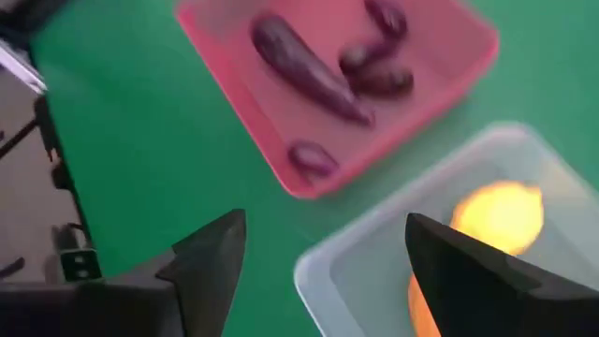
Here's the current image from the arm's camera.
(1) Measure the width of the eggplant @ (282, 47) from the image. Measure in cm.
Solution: I'd say 4 centimetres.
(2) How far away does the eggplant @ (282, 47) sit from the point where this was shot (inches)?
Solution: Approximately 12 inches.
